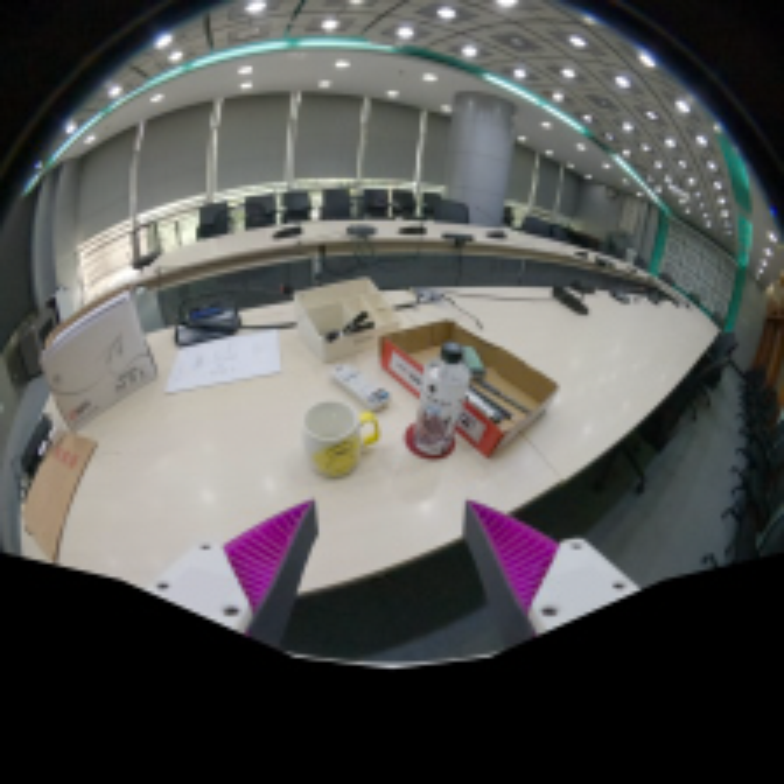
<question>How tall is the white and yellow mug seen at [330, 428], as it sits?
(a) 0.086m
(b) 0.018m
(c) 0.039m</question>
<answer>(a)</answer>
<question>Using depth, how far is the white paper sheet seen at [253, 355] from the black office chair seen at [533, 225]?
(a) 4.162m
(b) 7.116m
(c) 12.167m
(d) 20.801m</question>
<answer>(a)</answer>
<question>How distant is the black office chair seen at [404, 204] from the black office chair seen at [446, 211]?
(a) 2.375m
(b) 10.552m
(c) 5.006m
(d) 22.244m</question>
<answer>(a)</answer>
